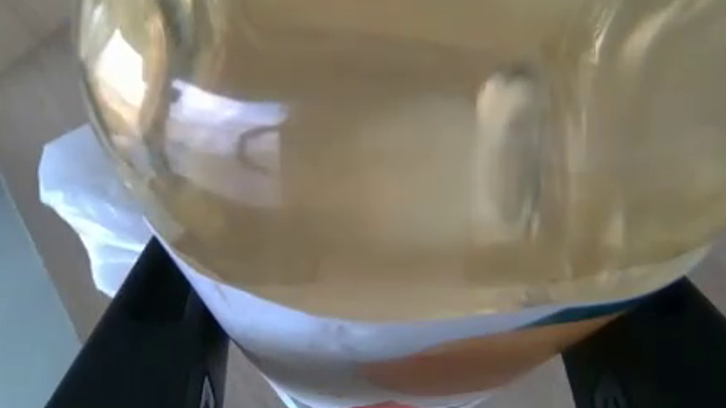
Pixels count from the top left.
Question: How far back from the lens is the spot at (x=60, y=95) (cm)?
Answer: Approximately 61.9 centimeters.

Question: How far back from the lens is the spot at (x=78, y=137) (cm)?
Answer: Approximately 44.7 centimeters.

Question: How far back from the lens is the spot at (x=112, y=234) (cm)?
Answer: Approximately 40.1 centimeters.

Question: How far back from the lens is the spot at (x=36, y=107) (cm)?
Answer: Approximately 61.6 centimeters.

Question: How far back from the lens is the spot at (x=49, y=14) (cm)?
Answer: Approximately 67.6 centimeters.

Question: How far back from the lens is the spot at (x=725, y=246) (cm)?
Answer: Approximately 33.5 centimeters.

